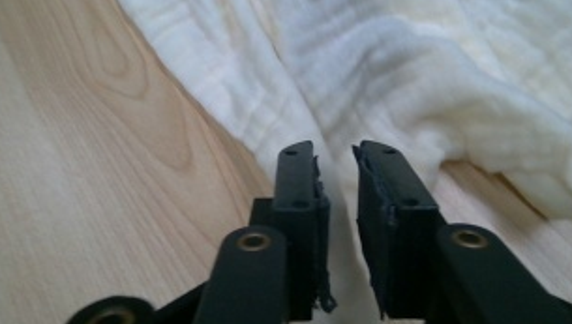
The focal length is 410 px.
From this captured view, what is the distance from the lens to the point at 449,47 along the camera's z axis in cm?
11.9

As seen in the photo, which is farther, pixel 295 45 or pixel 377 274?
pixel 295 45

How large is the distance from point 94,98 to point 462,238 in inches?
5.56

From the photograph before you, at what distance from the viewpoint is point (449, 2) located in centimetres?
14.3

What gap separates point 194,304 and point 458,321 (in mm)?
41

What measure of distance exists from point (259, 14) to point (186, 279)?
0.103m

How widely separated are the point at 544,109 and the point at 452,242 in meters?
0.056

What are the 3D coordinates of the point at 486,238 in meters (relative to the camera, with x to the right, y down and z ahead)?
(0.033, 0.013, 0.067)

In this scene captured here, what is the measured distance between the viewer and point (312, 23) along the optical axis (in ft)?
0.472

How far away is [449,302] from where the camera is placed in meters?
0.066

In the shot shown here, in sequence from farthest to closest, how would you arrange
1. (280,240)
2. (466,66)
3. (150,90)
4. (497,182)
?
(150,90) > (497,182) > (466,66) > (280,240)

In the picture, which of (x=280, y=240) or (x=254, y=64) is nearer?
(x=280, y=240)

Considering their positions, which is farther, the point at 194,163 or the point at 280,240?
the point at 194,163

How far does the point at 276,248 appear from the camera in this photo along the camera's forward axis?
67 millimetres

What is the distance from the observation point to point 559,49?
0.123 m

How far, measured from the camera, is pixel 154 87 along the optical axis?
0.519 ft

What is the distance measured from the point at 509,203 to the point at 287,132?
0.255 ft

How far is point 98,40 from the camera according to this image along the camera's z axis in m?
0.169

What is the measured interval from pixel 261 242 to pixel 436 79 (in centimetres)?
7.7

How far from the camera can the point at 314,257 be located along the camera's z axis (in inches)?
2.87

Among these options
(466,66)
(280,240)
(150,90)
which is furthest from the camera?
(150,90)

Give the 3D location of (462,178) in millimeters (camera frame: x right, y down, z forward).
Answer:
(58, 6, 132)

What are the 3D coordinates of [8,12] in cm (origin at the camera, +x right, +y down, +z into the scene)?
(-12.0, -6.5, 17.8)
